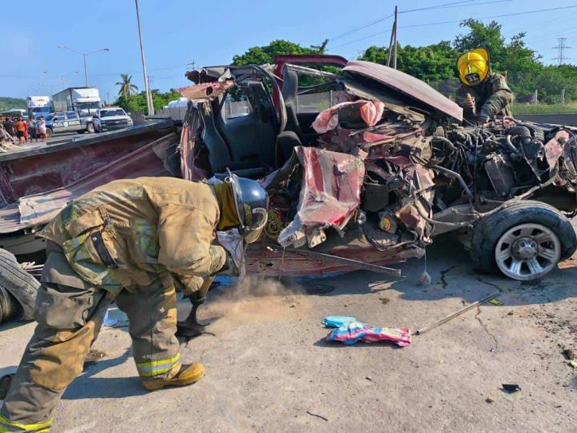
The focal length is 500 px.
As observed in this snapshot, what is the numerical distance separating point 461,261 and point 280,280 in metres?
1.77

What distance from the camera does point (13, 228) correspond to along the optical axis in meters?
4.34

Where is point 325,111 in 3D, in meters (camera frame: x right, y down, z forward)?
(0.32, -0.89, 4.23)

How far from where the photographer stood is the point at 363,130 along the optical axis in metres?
4.13

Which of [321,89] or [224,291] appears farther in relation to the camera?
[321,89]

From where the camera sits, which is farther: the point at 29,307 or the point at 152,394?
the point at 29,307

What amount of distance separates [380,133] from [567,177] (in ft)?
6.07

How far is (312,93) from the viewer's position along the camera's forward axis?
17.5 ft

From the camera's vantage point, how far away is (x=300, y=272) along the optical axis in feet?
13.9

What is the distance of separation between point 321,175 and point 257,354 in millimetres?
1438

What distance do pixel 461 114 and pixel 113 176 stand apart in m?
3.51

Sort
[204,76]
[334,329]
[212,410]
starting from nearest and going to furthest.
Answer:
[212,410] < [334,329] < [204,76]

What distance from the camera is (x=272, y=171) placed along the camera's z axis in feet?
15.5

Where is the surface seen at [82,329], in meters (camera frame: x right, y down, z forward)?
(-1.07, 0.59, 2.66)

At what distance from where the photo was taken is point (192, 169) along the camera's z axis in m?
4.66

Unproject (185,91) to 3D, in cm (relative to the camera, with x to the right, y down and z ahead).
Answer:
(-90, -110, 445)

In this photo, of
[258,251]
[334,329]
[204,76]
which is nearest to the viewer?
[334,329]

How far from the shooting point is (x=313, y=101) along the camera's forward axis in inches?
222

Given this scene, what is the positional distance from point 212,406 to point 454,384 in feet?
4.54

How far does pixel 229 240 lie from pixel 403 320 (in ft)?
4.66

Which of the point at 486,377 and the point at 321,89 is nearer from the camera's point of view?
the point at 486,377

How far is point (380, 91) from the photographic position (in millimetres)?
4639

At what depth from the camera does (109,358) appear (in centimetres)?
344
